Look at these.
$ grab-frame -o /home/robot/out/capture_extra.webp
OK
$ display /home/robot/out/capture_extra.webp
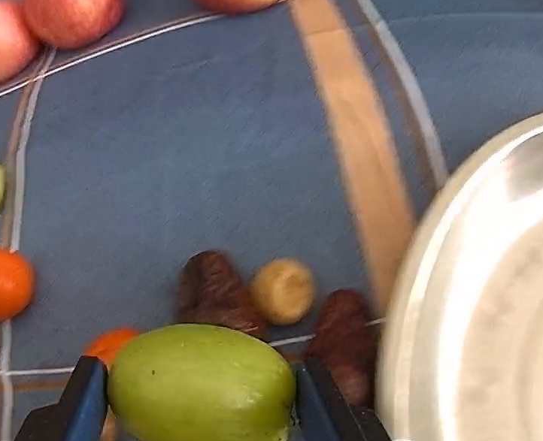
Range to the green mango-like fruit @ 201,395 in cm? Approximately 10.4 centimetres.
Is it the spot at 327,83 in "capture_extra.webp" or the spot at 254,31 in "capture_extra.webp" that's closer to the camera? The spot at 327,83 in "capture_extra.webp".
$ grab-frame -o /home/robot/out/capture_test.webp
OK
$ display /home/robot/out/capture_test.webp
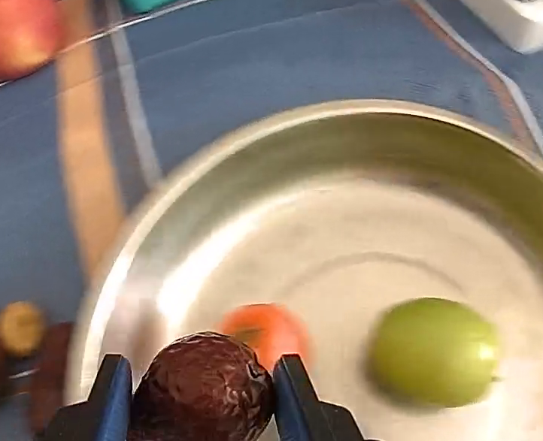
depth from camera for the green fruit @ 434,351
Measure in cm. Approximately 14.8 centimetres.
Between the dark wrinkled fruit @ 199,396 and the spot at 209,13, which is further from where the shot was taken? The spot at 209,13.
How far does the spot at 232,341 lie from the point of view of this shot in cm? Approximately 11.7 centimetres.
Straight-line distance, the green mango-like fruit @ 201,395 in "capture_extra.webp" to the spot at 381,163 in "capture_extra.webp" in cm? Approximately 14.8 centimetres.
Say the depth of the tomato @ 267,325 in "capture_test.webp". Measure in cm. Approximately 16.5 centimetres.
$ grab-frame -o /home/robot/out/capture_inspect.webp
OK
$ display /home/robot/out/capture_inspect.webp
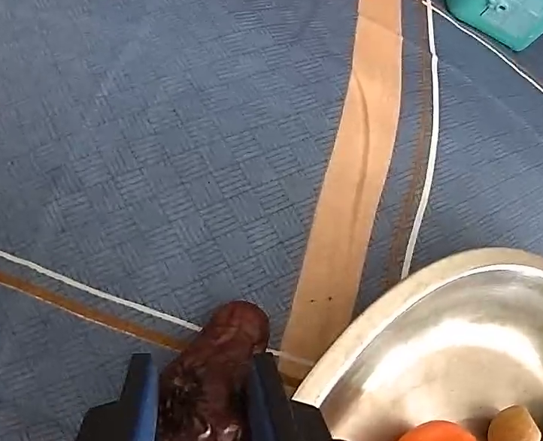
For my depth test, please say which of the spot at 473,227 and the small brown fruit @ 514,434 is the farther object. The spot at 473,227.
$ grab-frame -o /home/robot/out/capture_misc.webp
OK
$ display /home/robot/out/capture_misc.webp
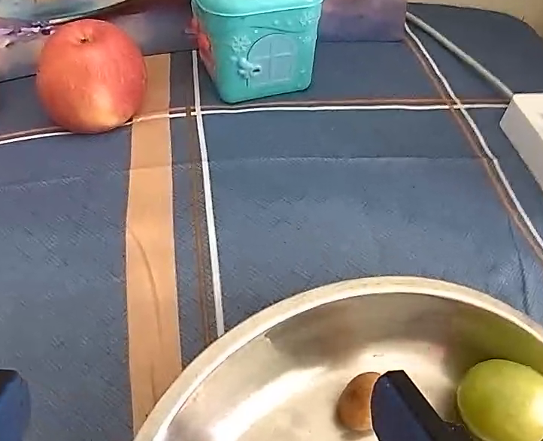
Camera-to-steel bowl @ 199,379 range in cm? Approximately 17.6 centimetres.
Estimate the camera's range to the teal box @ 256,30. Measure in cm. Approximately 27.9 centimetres.
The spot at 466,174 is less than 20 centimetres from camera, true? No.
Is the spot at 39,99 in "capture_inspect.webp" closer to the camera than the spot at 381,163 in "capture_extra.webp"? Yes.
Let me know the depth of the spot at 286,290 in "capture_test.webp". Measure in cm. Approximately 20.3 centimetres.
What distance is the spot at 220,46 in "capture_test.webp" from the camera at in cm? Approximately 27.1 centimetres.
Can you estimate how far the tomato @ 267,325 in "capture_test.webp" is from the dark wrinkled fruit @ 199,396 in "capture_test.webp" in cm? Approximately 6.2 centimetres.
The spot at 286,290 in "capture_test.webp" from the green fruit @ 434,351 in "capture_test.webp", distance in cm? Approximately 7.5 centimetres.
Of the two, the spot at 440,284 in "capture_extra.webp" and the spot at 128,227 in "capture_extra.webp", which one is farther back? The spot at 128,227 in "capture_extra.webp".
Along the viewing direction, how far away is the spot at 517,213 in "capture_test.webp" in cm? Approximately 19.3 centimetres.
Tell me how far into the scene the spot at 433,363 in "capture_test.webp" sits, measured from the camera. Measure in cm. Approximately 14.8 centimetres.
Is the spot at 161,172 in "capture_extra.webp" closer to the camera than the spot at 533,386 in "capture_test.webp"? No.
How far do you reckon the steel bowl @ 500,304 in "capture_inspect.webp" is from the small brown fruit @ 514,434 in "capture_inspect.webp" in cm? Approximately 5.6 centimetres.
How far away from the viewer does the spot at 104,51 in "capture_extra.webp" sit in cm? Approximately 30.8 centimetres.
